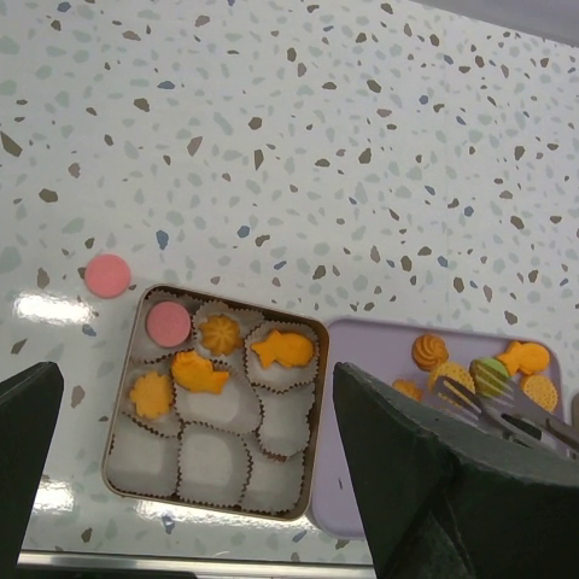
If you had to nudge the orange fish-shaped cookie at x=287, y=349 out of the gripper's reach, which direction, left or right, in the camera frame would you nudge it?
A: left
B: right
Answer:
B
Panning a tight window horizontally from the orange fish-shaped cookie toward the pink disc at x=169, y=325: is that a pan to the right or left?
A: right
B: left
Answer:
B
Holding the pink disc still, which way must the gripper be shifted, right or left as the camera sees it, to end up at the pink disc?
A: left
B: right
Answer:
A
